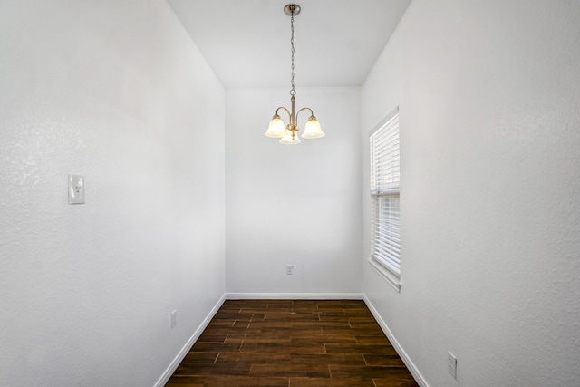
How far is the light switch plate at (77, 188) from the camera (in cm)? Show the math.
Edge pixels: (76, 174), (76, 204)
Physical span ≈ 12.5 cm
Span in the image = 204 - 174 = 30 px
Focal length ≈ 290 px
Distance = focal length × physical span / span in the image = 290 × 12.5 / 30 = 120.8 cm
